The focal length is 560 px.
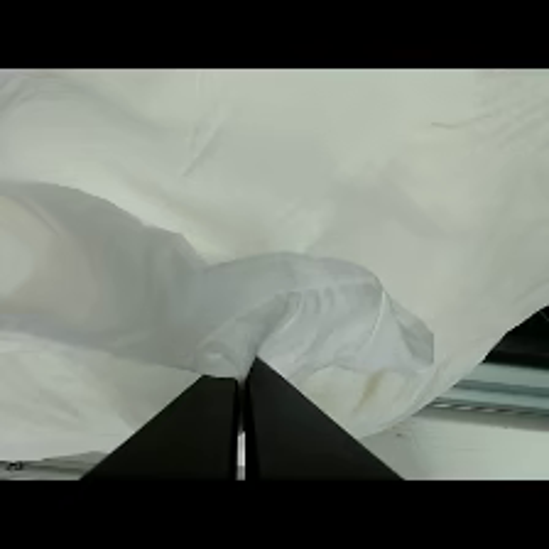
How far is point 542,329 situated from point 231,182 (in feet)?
0.741

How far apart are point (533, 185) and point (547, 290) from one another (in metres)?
0.066

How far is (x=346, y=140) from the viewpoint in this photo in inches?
11.92

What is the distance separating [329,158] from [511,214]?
110 mm

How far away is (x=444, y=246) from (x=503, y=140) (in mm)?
64

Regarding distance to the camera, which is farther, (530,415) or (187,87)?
(530,415)

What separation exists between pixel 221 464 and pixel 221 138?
0.228m

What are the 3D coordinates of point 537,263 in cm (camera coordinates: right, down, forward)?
(17.6, -2.4, 33.1)

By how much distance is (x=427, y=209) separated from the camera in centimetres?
32.0

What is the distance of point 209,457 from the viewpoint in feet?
0.347

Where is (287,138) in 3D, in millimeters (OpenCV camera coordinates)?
(27, -89, 301)

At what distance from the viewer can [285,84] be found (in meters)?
0.293

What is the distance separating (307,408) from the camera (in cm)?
13.0

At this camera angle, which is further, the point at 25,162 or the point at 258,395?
the point at 25,162

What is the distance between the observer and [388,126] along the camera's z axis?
303mm

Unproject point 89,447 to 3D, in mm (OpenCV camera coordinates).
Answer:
(-112, 107, 423)

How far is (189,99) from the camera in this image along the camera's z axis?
0.293m

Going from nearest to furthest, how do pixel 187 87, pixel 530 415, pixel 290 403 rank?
pixel 290 403
pixel 187 87
pixel 530 415

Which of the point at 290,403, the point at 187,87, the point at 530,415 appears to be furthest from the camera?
the point at 530,415

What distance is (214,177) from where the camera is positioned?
309 mm

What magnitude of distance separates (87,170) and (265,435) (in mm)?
224

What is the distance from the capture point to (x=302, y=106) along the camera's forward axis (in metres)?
0.296
